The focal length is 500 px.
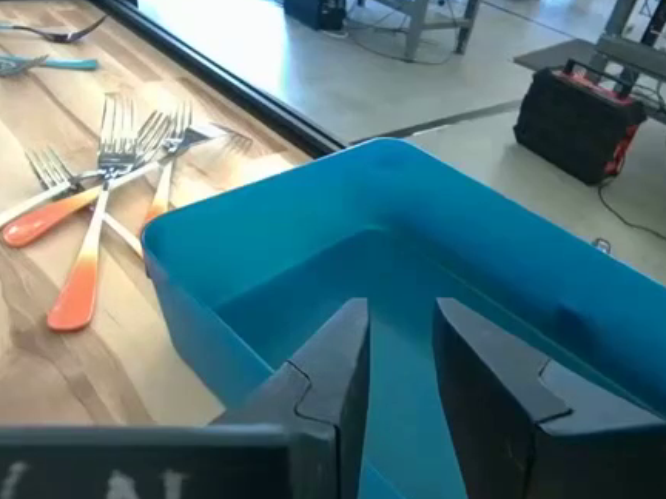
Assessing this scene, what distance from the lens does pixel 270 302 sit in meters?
0.297

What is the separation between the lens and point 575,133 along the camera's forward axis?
7.860 feet

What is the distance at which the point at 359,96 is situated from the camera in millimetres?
2869

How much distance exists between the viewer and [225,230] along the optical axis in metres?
0.264

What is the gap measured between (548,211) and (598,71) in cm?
90.1

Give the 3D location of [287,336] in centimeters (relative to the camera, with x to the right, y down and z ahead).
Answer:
(-2.5, 4.8, 28.0)

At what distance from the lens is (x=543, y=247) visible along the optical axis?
0.929 ft

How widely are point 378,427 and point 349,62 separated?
3306mm

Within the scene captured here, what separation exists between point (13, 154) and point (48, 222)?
0.094 metres

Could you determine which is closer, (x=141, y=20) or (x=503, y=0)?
(x=141, y=20)

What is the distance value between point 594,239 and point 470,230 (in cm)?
199.2

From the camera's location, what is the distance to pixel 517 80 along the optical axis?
3.443 metres

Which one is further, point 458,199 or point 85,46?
point 85,46

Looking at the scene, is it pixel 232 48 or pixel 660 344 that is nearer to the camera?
pixel 660 344

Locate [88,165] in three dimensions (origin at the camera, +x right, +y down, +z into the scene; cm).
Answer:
(-17.9, -6.2, 37.7)

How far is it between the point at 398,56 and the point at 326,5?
67.7 cm

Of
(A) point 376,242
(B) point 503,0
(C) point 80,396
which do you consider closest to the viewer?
(C) point 80,396

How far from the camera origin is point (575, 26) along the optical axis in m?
4.705

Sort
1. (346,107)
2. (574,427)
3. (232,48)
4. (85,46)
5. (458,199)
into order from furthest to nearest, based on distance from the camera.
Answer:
1. (232,48)
2. (346,107)
3. (85,46)
4. (458,199)
5. (574,427)

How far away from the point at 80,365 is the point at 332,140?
0.272 meters

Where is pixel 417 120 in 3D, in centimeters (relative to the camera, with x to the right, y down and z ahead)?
(46.3, -70.4, 271.1)

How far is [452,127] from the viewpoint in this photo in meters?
2.722

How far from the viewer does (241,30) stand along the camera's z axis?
3484 millimetres
